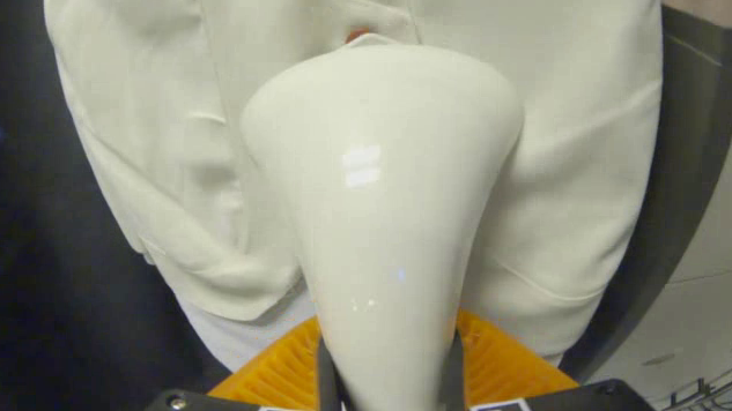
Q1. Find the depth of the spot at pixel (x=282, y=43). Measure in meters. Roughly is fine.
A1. Approximately 0.12 m.

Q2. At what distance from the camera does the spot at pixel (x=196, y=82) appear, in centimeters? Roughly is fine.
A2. 15 cm, roughly.

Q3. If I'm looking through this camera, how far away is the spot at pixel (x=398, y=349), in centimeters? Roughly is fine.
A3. 10 cm.

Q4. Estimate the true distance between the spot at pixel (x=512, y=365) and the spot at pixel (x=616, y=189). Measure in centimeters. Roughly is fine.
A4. About 9 cm, straight-line.

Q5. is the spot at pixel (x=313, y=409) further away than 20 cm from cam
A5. no

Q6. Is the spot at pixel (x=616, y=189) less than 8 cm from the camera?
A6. no

